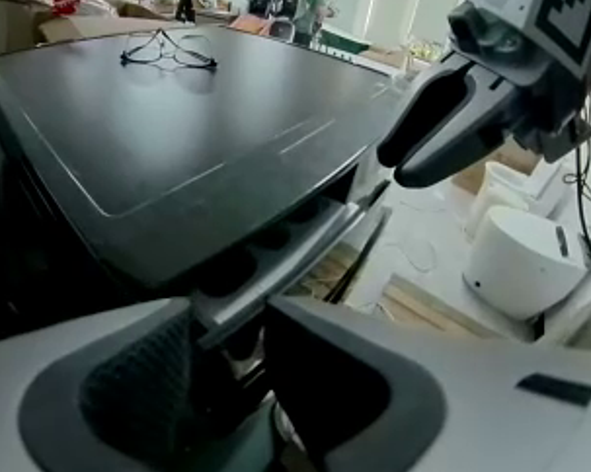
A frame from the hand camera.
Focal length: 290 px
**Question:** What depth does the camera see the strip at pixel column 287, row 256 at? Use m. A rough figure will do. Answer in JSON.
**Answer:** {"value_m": 0.23}

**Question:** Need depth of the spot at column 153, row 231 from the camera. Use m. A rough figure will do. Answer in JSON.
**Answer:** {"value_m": 0.15}

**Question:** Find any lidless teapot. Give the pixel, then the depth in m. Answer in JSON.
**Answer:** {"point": null, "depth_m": null}

